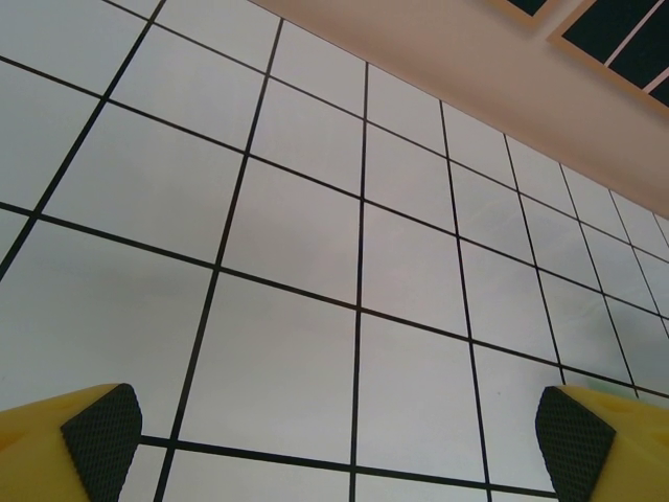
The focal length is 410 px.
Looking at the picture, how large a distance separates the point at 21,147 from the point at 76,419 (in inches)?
8.94

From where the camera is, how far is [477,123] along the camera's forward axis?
0.499 metres

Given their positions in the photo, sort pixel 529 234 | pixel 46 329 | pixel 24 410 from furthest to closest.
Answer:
pixel 529 234, pixel 46 329, pixel 24 410

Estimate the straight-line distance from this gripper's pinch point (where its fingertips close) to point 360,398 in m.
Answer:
0.171

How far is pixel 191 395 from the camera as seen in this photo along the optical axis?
0.213 m

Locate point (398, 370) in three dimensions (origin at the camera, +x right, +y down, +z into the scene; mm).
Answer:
(45, 79, 278)

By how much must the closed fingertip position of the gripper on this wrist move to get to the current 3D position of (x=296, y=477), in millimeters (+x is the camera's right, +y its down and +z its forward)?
(-20, 84, 123)

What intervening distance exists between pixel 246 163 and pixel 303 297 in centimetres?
11.0

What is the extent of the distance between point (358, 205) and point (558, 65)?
327 millimetres

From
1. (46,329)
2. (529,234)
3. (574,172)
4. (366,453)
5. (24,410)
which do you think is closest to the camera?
(24,410)

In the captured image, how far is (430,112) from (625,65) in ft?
0.770

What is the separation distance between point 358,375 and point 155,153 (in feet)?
0.648

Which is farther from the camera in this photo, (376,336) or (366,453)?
(376,336)

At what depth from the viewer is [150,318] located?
0.222 m

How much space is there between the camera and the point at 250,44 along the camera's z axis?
0.374m

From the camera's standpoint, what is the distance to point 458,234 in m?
0.378

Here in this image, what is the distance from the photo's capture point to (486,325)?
0.337m

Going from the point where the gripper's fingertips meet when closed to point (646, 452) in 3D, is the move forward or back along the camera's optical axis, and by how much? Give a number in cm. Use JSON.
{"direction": "back", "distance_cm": 3.0}

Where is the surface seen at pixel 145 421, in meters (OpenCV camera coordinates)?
(-0.090, 0.081, 0.198)

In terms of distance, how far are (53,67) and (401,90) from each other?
32.5 centimetres

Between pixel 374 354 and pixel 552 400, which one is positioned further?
pixel 374 354

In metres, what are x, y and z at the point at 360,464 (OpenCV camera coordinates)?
(0.016, 0.121, 0.235)

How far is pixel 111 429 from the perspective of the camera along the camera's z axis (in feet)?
0.276

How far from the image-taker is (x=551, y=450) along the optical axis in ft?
0.289

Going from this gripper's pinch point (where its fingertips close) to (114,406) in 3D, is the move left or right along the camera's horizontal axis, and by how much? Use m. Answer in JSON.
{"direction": "left", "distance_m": 0.047}

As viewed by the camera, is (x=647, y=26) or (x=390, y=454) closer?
(x=390, y=454)

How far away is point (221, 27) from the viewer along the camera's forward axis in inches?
14.46
